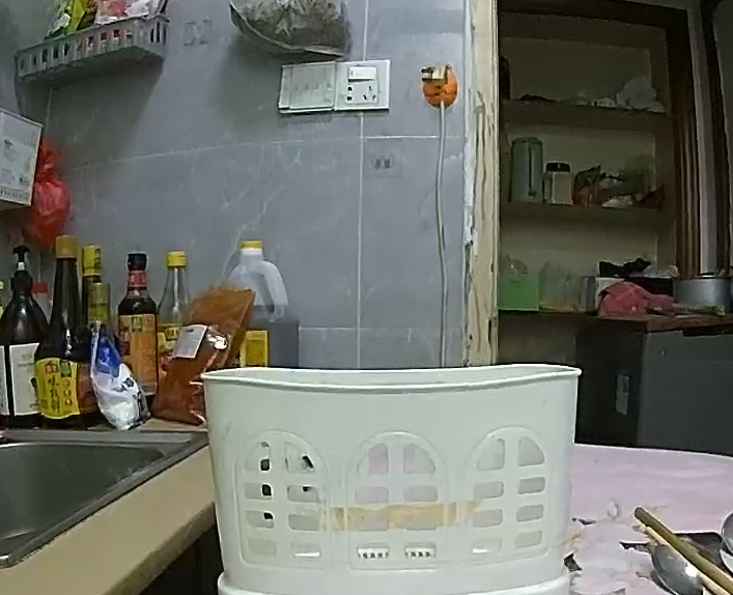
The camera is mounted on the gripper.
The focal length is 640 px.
What is the distance between the camera and the white plastic utensil holder at x=394, y=506?
Answer: 11in
What is the distance between the camera and the sink at x=16, y=490?
Answer: 28in
What is the distance between the camera and point x=438, y=29?
Answer: 38in
What is the distance between the camera and point x=680, y=124?
Answer: 80in
What is the distance between the camera and point x=107, y=255?
Answer: 40in
What is the distance between the camera and point x=427, y=578?
Answer: 11in
Tell me: point x=590, y=252 or point x=720, y=118, which is nearer the camera?
Answer: point x=720, y=118
